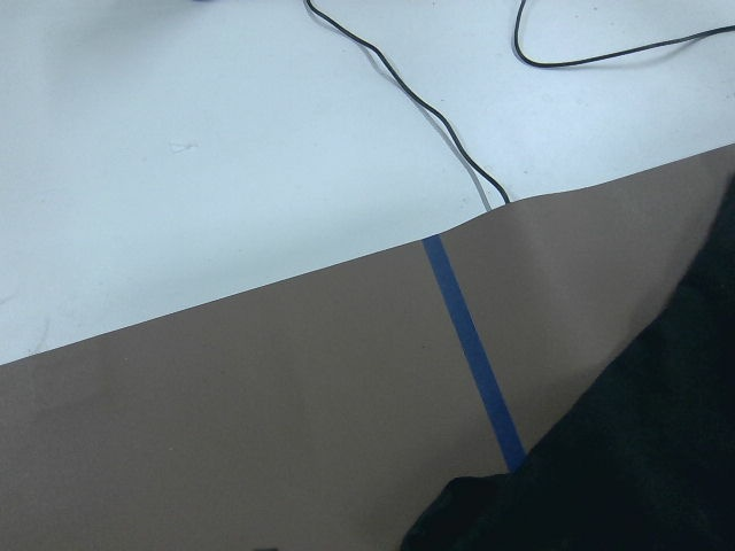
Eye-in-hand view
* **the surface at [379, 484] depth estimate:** 25.9 centimetres
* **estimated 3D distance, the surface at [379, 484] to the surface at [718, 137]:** 39.8 centimetres
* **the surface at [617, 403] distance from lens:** 25.5 centimetres
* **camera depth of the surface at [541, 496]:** 23.9 centimetres
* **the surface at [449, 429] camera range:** 26.5 centimetres
